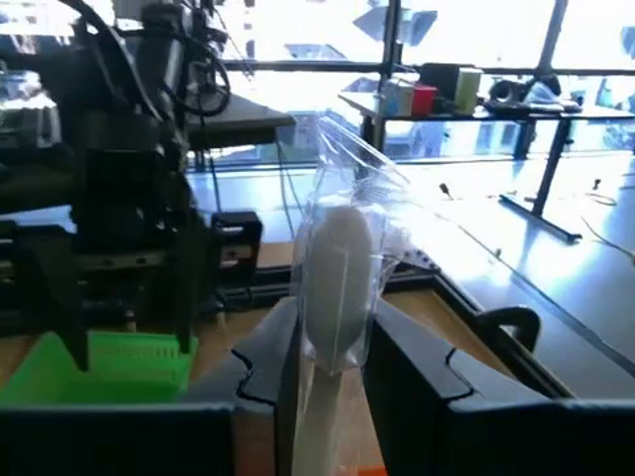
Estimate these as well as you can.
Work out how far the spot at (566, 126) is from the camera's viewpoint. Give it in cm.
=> 272.2 centimetres
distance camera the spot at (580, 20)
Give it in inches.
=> 147.2 inches
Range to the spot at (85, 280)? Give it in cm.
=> 27.4 centimetres
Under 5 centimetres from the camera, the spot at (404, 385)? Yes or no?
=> no
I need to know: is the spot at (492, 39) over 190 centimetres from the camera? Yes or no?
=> yes
